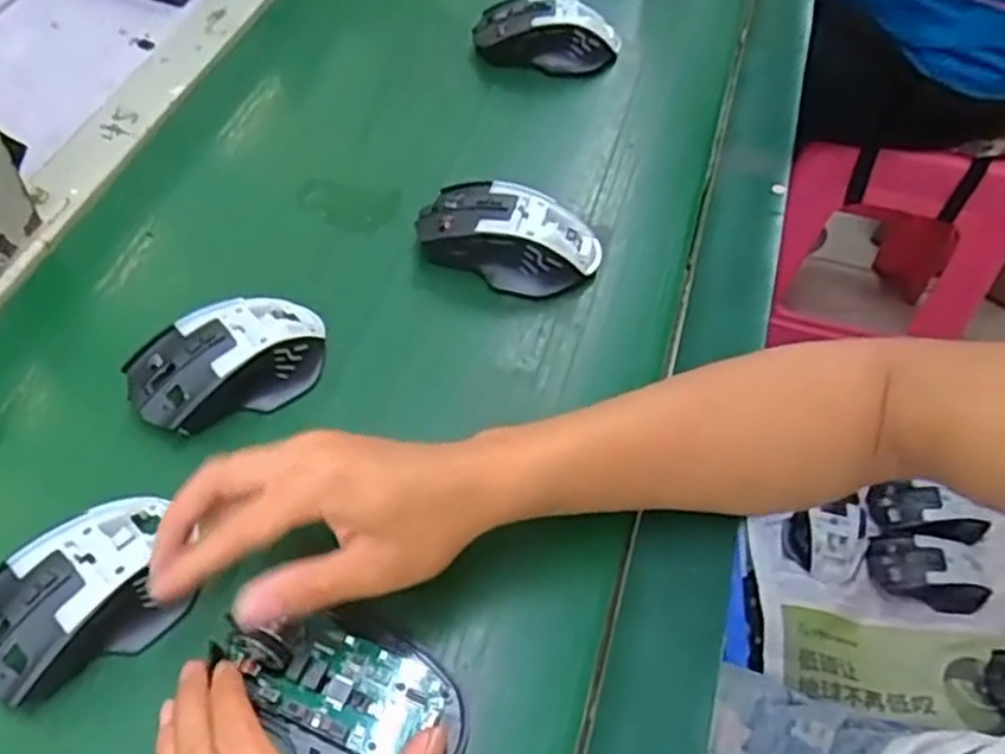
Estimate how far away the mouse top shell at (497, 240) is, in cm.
52.8
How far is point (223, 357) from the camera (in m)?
0.453
